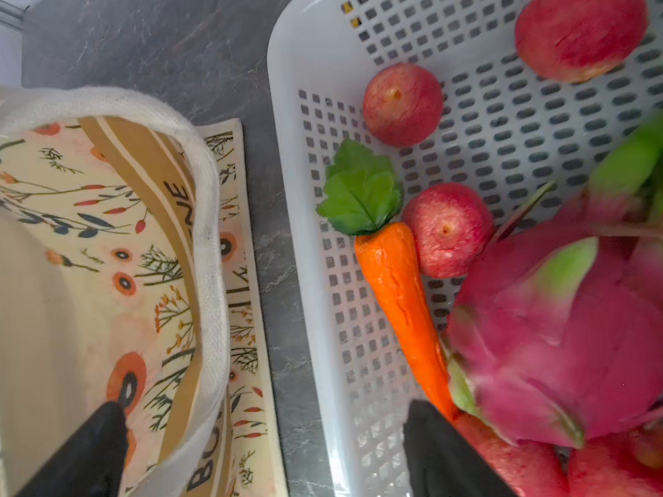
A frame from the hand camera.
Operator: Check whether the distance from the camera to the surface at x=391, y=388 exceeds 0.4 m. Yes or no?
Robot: No.
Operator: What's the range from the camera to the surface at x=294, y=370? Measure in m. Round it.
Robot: 0.36
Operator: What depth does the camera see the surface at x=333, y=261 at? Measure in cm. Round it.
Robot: 25
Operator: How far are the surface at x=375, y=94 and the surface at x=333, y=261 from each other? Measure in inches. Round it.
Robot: 4
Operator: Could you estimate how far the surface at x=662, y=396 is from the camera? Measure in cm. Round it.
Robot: 24
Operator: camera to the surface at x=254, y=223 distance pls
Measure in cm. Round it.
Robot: 38
